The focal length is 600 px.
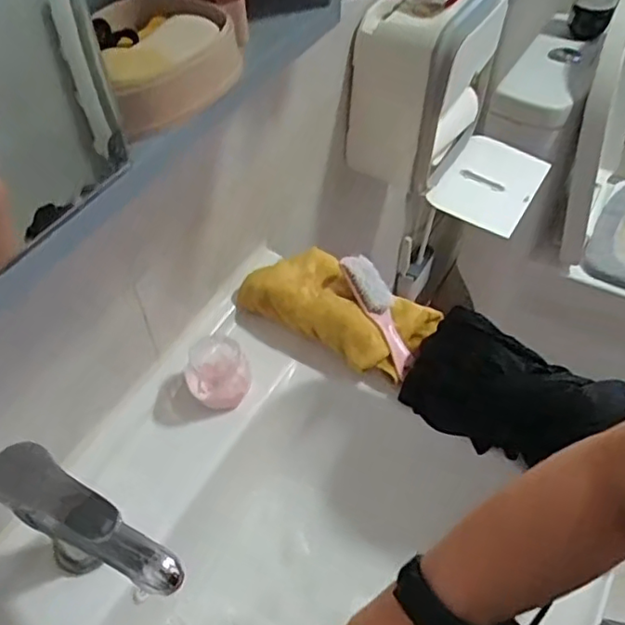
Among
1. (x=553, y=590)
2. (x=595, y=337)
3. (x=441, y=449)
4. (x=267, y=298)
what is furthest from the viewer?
(x=595, y=337)

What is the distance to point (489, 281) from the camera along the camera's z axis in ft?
4.52

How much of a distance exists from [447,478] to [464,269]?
84.7cm

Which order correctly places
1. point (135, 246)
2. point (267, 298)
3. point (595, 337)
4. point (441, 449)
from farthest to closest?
point (595, 337)
point (267, 298)
point (441, 449)
point (135, 246)

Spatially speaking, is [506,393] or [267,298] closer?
[506,393]

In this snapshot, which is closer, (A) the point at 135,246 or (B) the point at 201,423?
(A) the point at 135,246

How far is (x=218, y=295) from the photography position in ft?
2.29

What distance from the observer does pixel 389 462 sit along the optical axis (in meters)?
0.62

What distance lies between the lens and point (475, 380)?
58.7 cm

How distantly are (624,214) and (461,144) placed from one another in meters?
0.54

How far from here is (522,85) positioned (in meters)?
1.10

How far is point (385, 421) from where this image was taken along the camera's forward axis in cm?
61.8

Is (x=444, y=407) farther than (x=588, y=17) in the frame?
No

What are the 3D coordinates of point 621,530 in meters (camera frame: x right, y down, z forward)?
(0.177, 0.125, 0.343)

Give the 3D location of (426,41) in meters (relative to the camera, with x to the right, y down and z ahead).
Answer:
(0.133, -0.316, 0.747)

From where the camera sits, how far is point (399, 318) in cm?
68.0

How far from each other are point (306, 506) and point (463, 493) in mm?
165

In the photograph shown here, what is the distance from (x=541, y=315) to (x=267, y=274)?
2.989ft

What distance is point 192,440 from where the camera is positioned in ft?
2.07

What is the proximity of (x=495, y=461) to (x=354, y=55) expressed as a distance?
0.51 metres

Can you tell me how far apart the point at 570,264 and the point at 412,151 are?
61.2 centimetres

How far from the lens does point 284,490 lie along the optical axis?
2.099ft

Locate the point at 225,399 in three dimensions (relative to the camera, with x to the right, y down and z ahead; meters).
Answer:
(-0.089, 0.089, 0.604)
